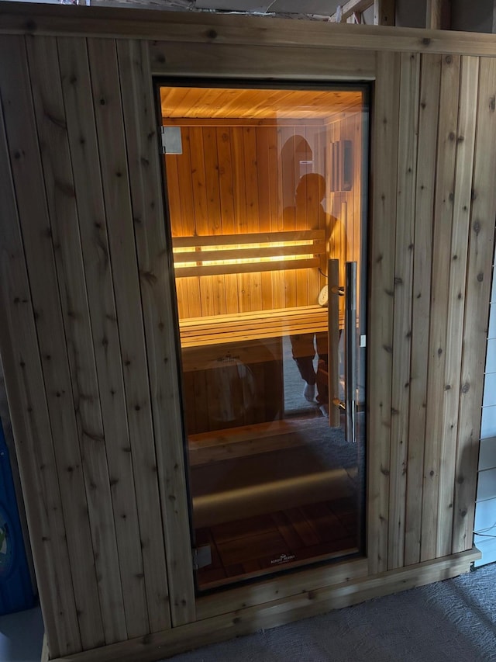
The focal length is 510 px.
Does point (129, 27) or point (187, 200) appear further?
point (187, 200)

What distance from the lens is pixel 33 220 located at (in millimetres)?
1360

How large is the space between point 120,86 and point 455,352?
56.3 inches

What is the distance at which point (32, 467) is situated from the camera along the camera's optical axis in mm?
1508

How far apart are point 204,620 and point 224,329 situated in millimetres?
1057

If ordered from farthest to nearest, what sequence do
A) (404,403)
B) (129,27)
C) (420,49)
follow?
(404,403), (420,49), (129,27)

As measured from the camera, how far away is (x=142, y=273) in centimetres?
148

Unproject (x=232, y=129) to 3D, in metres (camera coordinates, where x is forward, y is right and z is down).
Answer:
(1.96, -0.06, -0.78)

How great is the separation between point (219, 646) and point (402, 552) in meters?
0.78

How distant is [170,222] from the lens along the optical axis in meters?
1.51

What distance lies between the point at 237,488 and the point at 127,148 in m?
1.36

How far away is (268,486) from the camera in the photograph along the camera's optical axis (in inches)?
83.0

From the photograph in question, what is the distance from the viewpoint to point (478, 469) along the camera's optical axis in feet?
6.68

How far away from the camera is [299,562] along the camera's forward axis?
1959 millimetres

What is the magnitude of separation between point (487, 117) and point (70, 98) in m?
1.33

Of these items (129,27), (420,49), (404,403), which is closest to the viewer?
(129,27)

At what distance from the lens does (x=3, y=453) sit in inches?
74.4

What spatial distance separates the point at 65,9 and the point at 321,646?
6.93 feet

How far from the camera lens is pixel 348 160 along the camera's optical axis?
1.75m

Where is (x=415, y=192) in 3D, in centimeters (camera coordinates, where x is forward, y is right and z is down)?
(168, 56, -46)

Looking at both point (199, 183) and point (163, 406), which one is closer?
point (163, 406)

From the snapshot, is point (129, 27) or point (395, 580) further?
point (395, 580)

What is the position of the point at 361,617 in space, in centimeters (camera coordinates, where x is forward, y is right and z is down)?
(192, 43, 109)
